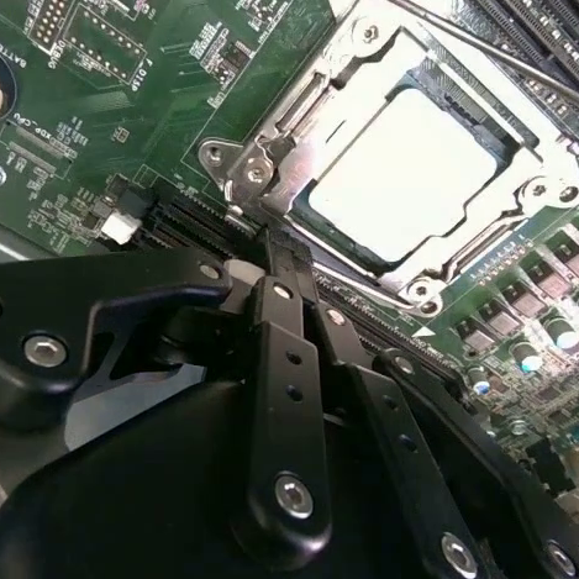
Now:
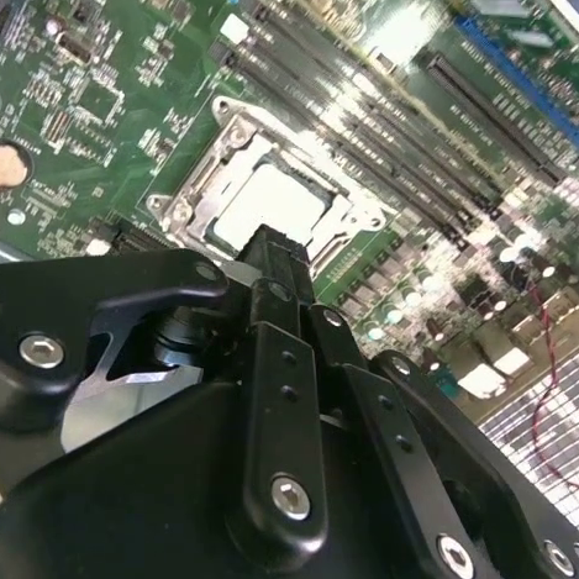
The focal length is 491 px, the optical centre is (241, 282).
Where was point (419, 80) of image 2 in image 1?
out of view
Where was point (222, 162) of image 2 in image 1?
[334, 84]
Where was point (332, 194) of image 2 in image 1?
[513, 145]
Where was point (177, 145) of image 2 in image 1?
[256, 52]
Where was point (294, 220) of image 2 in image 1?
[440, 188]
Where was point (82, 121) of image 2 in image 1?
[94, 7]
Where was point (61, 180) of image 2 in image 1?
[61, 114]
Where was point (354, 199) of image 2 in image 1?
[545, 154]
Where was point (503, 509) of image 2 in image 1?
on the gripper
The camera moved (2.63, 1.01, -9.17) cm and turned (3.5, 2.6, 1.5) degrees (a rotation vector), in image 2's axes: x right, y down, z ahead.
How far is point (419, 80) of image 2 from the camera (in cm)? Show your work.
In image 1: out of view, so can't triangulate
Depth by eye ≈ 21.4 cm
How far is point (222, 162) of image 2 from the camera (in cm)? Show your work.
In image 1: (334, 84)
Lens distortion: small
With the camera's turn undone = (334, 84) rotated by (-3.5, -2.6, -1.5) degrees = (305, 117)
Disparity in x = 305 - 222 = 83 px
Pixels from centre = 305 - 241 = 64 px
Depth = (focal length * move right - pixels from centre * move ahead) / disparity = (491 * 2.63 - 64 * (-9.17)) / 83 = (1291.33 - (-586.88)) / 83 = 1878.21 / 83 = 22.6 cm
